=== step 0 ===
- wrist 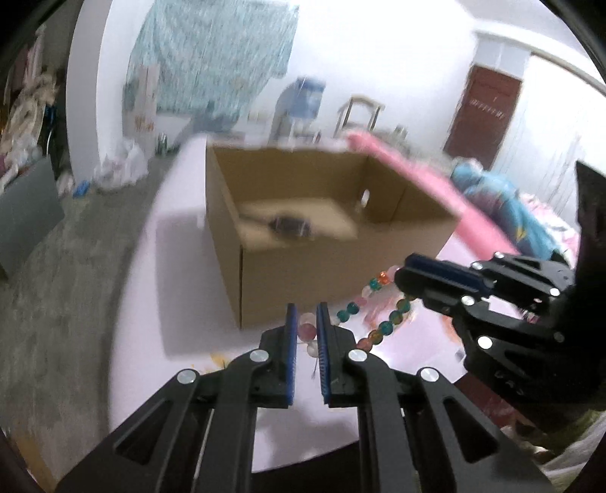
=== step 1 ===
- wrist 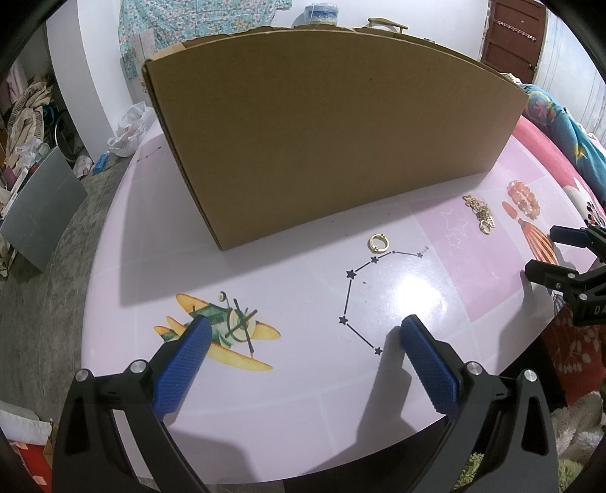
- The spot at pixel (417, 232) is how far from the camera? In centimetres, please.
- 14.9 centimeters.
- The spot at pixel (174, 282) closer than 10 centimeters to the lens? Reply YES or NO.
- NO.
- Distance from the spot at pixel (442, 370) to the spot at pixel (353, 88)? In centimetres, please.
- 11.5 centimeters.
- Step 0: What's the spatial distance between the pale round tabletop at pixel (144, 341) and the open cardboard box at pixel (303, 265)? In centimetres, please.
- 16.9 centimeters.
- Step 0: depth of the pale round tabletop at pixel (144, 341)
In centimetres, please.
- 17.6 centimeters.
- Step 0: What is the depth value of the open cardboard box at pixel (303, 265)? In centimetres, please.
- 18.3 centimeters.
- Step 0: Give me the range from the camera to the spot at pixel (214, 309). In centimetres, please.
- 22.4 centimeters.
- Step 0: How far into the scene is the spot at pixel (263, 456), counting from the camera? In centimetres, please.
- 13.4 centimeters.
